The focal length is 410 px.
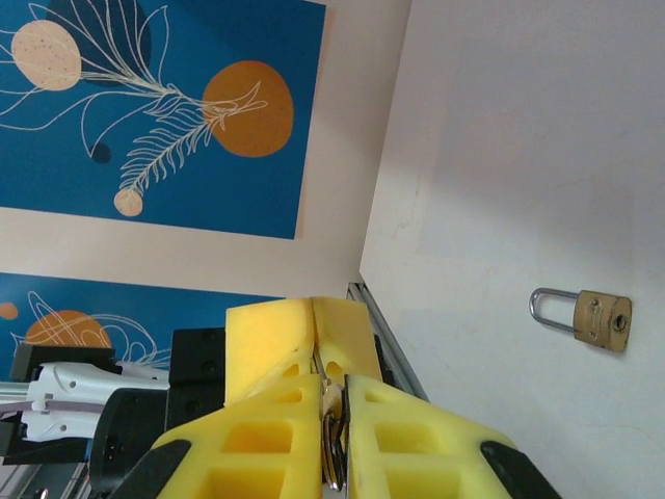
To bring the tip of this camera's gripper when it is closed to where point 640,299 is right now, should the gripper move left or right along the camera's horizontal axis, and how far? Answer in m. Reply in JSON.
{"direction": "right", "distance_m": 0.162}

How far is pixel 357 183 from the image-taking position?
77.1 cm

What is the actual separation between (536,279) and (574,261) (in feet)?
0.117

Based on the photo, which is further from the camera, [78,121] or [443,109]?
[78,121]

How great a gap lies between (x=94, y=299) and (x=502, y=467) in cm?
87.7

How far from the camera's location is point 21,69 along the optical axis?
65.4cm

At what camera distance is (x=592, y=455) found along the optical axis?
0.230 metres

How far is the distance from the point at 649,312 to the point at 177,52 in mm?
722

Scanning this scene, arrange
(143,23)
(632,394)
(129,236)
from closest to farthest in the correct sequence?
(632,394), (143,23), (129,236)

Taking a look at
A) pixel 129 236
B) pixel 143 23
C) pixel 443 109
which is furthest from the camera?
pixel 129 236

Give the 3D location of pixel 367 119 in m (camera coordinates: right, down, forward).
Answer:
(0.067, -0.236, 0.737)

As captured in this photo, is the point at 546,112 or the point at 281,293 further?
the point at 281,293

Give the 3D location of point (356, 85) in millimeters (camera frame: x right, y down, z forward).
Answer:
(47, -289, 719)

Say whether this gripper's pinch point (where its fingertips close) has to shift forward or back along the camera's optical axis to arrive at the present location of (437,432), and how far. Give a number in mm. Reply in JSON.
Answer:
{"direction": "back", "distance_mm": 25}

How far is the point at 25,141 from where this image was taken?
0.688 metres

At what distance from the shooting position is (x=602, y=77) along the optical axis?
0.254 m

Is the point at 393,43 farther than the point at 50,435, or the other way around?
the point at 393,43

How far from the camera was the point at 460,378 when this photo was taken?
38.0cm

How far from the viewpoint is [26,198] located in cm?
71.5

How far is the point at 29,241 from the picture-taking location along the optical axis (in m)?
0.739

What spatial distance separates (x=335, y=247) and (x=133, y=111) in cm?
43.1

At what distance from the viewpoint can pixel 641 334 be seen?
21.0 cm

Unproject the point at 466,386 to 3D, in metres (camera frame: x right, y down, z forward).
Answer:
(0.123, 0.124, 0.368)

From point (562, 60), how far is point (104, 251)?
766mm

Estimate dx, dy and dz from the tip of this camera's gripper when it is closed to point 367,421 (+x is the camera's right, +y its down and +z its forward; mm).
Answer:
(5, -4, -24)

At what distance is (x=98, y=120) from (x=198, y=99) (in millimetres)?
174

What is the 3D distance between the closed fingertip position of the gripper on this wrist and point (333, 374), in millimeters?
22
